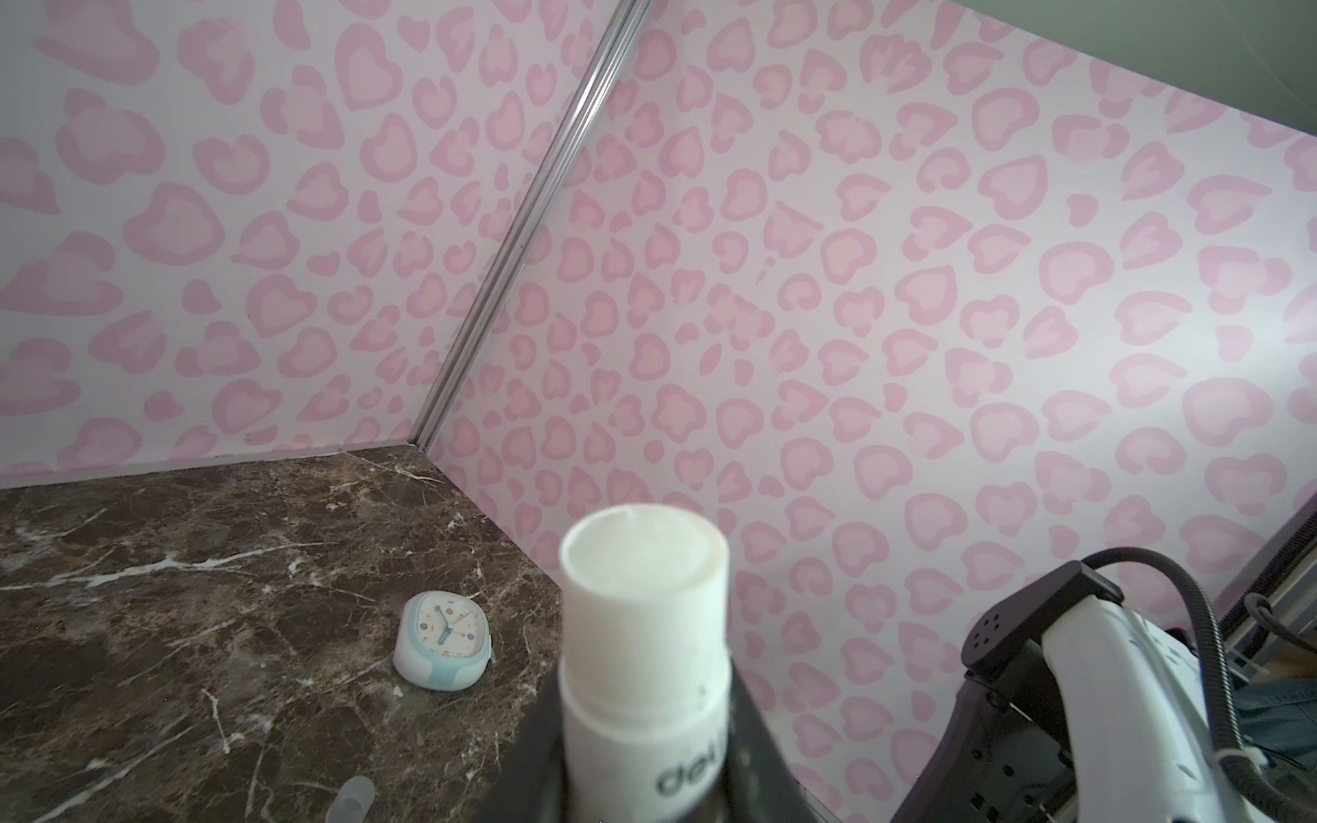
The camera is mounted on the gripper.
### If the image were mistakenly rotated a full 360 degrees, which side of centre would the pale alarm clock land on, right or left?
left

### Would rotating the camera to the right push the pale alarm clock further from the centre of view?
yes

